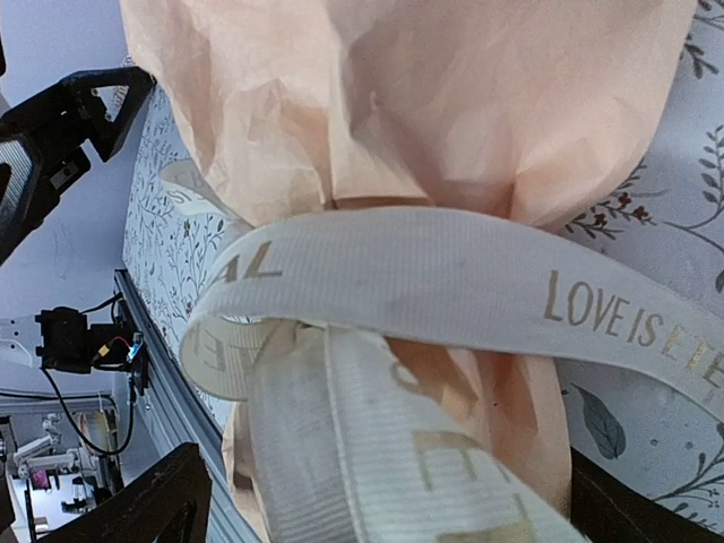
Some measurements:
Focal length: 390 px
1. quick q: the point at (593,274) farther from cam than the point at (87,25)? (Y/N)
N
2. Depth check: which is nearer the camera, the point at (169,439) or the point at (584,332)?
point at (584,332)
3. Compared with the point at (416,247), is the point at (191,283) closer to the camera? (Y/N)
N
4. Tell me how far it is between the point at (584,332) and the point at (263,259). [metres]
0.075
